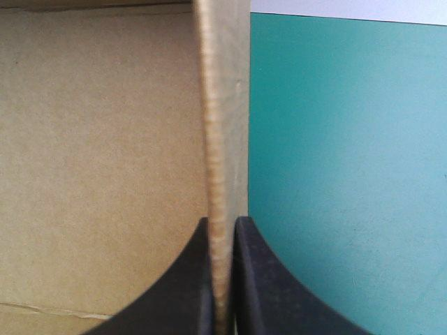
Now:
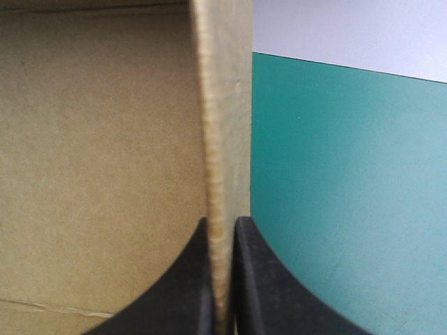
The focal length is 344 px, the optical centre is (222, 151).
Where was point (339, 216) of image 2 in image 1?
[298, 152]
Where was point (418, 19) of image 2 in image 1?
out of view
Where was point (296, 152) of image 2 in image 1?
[258, 99]
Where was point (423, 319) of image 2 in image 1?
[371, 232]
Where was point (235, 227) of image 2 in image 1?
on the gripper
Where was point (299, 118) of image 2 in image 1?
[260, 67]
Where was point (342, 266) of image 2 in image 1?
[301, 195]
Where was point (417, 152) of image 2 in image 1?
[366, 87]
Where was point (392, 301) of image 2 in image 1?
[344, 219]
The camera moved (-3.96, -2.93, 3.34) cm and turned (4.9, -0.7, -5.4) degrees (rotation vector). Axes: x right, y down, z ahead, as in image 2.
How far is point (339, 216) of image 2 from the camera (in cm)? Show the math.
In image 1: (298, 152)
Lens distortion: small
With the camera's turn undone = (298, 152) rotated by (-4.9, 0.7, 5.4) degrees = (301, 189)
Parallax in x = 301 − 339 = -38 px
Pixels from centre = 301 − 222 = 79 px
Depth = (focal length × move right − pixels from centre × move ahead) ÷ parallax = (344 × (-3.96) − 79 × 3.34) ÷ (-38) = (-1362.24 − 263.86) ÷ (-38) = -1626.1 ÷ (-38) = 42.8 cm
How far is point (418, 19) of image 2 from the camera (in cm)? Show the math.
In image 1: out of view, so can't triangulate
Depth by eye ≈ 53.4 cm
